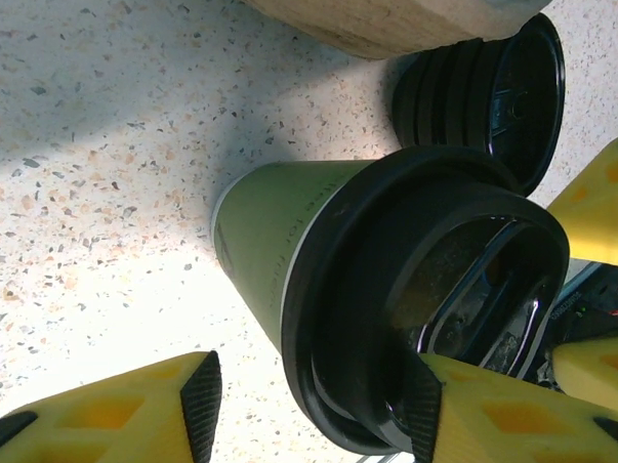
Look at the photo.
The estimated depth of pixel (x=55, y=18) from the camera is 139 mm.
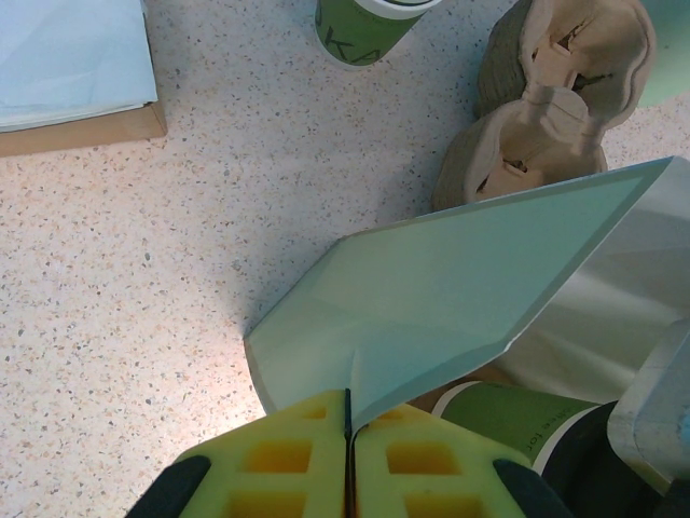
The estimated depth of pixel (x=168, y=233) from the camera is 310 mm.
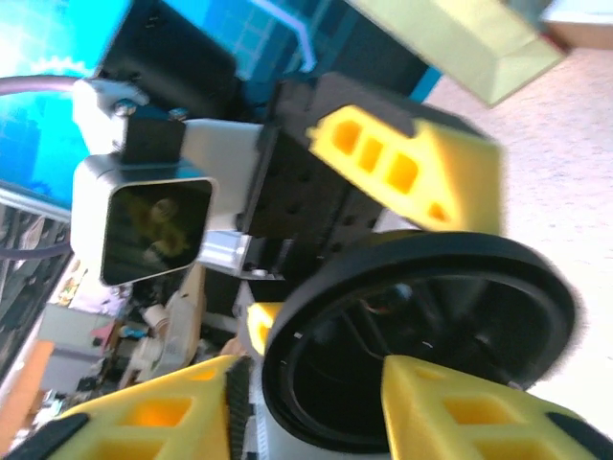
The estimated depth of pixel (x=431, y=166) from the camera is 98 mm.
